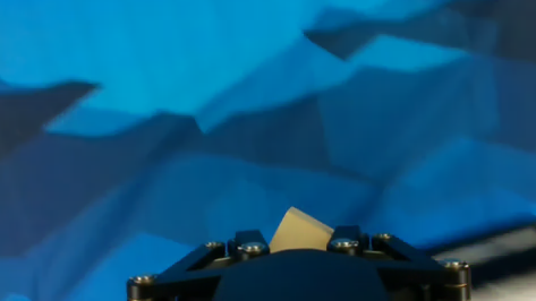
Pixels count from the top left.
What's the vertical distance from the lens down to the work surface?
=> 45.7 centimeters.
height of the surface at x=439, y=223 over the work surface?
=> 0.0 centimeters.
